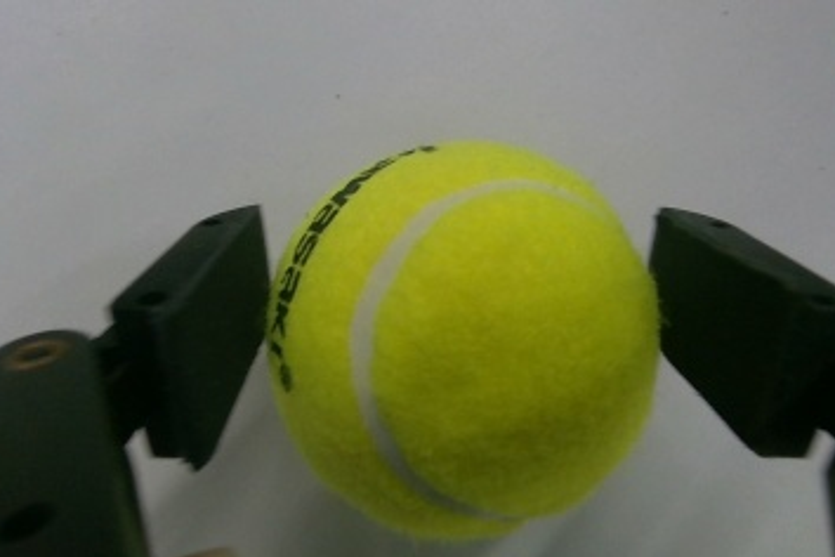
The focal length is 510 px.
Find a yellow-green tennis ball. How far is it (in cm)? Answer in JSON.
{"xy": [463, 305], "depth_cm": 5.9}
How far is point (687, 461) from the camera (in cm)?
12.6
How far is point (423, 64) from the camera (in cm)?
14.2
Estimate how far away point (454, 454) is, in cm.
6.2
